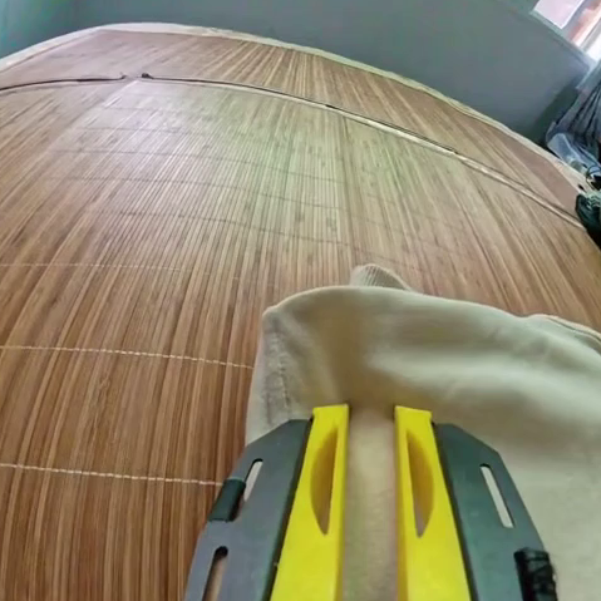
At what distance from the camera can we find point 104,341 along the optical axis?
21.4 cm

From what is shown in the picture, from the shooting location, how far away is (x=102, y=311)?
231mm

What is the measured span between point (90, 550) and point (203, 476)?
70 millimetres

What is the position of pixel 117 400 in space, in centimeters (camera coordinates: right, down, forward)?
(-10.7, 5.0, 18.7)

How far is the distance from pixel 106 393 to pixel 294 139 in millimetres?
445

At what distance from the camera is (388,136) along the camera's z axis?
0.67 meters

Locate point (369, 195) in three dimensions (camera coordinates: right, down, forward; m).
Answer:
(0.082, -0.137, 0.450)

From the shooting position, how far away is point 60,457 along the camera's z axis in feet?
0.51

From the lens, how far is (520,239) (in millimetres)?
540

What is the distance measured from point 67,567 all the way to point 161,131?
490mm

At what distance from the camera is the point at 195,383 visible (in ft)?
0.68

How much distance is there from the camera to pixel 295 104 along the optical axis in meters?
0.66

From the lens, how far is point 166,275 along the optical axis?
266 mm

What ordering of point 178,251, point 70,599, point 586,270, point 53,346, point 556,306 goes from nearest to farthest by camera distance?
point 70,599 → point 53,346 → point 178,251 → point 556,306 → point 586,270

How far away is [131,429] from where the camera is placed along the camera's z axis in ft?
0.58

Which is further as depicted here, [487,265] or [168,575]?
[487,265]

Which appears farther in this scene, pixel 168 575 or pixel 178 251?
pixel 178 251

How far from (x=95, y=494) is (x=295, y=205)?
1.036 feet

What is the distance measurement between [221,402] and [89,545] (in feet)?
0.35

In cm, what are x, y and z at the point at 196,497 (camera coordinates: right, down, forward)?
(-5.7, 9.4, 15.7)

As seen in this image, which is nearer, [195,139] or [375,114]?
[195,139]

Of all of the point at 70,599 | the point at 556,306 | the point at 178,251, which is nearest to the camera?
the point at 70,599

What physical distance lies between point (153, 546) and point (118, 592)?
0.03 meters
